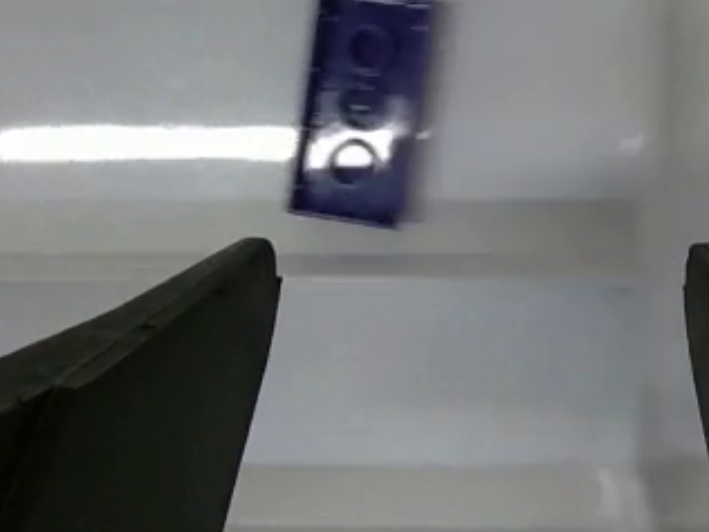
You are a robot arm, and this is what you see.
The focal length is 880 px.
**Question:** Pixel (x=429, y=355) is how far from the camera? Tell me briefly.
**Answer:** 10.0 in or so.

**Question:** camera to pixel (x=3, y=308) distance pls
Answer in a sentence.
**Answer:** I'd estimate 10.8 in.

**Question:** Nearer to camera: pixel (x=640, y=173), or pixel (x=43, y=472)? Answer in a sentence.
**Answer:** Pixel (x=43, y=472) is nearer the lens.

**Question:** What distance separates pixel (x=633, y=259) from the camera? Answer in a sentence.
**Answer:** I'd say 9.4 in.

